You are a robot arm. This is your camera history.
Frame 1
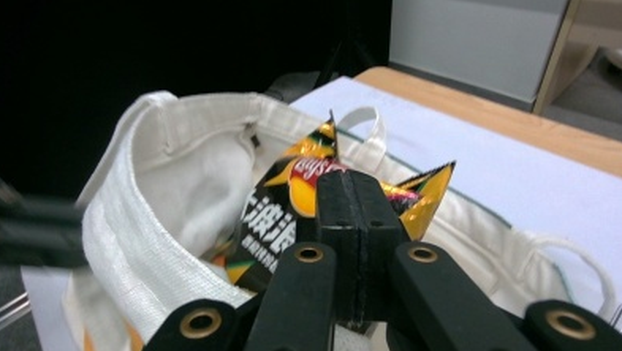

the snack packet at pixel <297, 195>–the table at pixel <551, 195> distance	0.28 m
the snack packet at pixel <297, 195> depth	0.21 m
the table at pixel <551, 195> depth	0.34 m
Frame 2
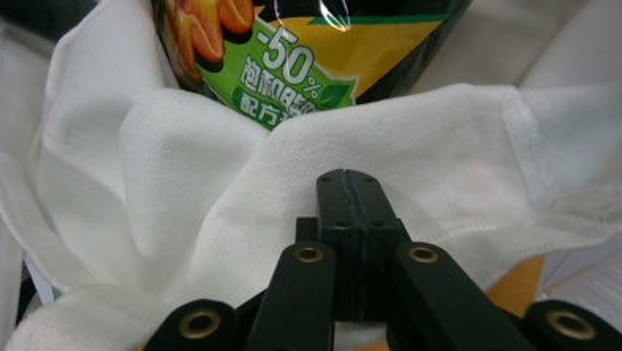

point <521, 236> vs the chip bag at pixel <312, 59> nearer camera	point <521, 236>
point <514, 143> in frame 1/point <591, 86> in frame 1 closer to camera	point <514, 143> in frame 1
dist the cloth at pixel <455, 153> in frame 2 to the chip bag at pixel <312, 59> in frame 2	0.06 m
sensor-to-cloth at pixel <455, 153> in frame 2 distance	0.11 m
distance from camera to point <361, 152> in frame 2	0.11 m
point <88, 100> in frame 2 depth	0.15 m
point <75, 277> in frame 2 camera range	0.12 m
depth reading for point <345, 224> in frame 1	0.08 m
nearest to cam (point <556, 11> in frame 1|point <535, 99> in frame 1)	point <556, 11> in frame 1
